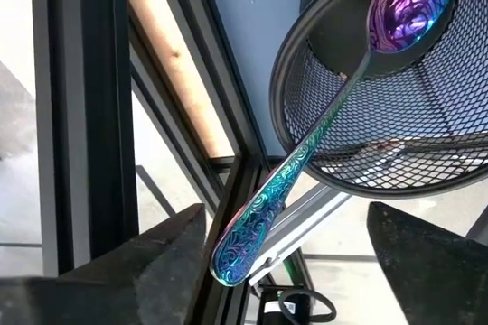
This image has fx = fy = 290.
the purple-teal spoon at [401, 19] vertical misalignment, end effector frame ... Up 7.5 centimetres.
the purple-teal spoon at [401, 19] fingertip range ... 11.6 centimetres.
